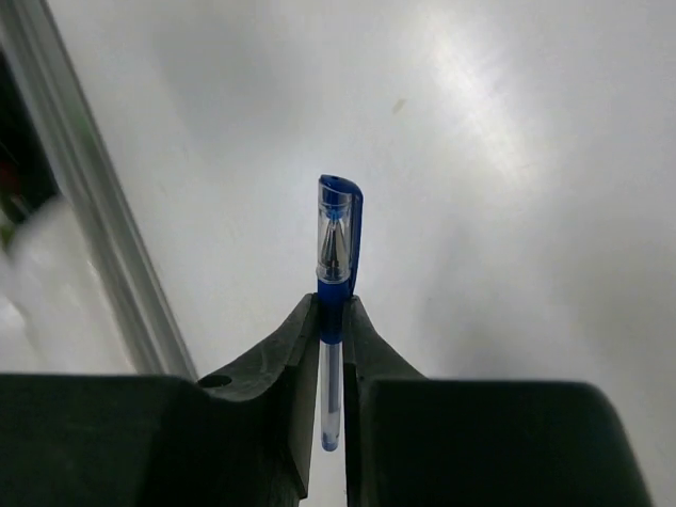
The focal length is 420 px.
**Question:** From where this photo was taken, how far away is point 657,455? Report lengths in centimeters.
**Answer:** 21 cm

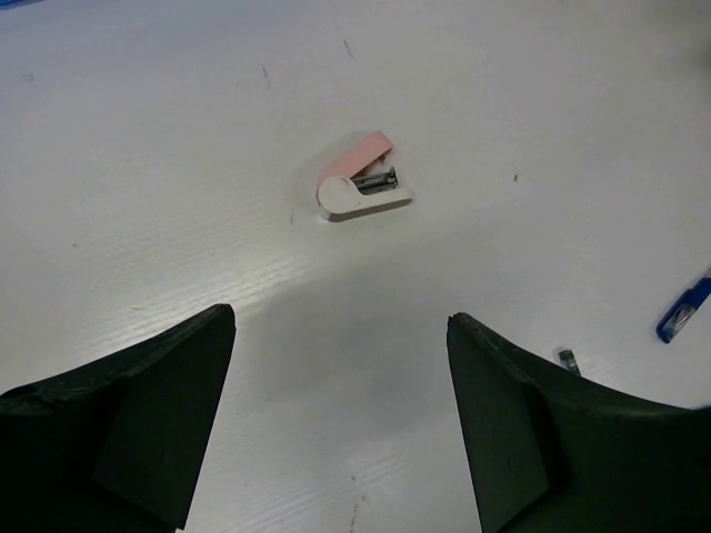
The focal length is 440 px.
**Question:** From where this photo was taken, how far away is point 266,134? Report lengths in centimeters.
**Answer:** 31 cm

